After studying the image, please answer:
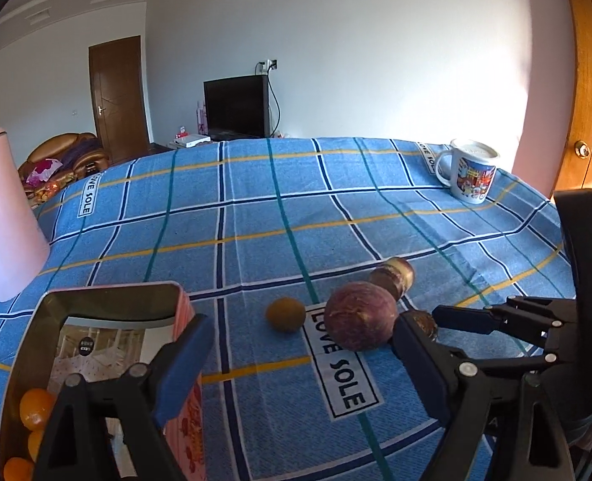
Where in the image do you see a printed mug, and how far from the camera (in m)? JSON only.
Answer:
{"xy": [470, 175], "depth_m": 0.345}

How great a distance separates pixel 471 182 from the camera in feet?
1.153

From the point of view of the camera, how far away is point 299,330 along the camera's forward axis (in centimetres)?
18.3

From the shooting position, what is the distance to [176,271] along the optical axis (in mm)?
231

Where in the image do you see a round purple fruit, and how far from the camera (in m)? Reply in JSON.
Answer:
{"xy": [360, 316], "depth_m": 0.142}

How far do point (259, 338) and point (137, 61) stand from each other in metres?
4.568

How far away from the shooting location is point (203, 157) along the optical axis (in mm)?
366

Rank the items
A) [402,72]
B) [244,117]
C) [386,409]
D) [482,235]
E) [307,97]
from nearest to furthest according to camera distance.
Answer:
[386,409] < [482,235] < [402,72] < [307,97] < [244,117]

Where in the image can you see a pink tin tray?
(185,318)

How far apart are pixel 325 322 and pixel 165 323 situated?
4.89 inches

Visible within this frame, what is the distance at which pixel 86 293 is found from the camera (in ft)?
0.491

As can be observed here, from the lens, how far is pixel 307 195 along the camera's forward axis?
1.176ft

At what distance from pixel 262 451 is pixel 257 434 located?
12 mm

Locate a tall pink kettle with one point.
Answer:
(3, 221)

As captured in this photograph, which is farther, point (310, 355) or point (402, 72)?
point (402, 72)

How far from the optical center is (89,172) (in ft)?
7.167

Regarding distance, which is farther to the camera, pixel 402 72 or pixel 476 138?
pixel 402 72

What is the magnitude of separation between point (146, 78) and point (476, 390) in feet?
15.139

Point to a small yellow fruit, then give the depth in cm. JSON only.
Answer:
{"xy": [285, 314], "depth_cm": 17.5}

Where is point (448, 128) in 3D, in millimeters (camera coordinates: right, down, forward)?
(674, -509, 918)

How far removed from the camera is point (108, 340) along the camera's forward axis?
0.158 meters

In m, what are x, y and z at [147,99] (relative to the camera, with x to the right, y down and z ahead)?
(-2.403, -2.293, 3.176)
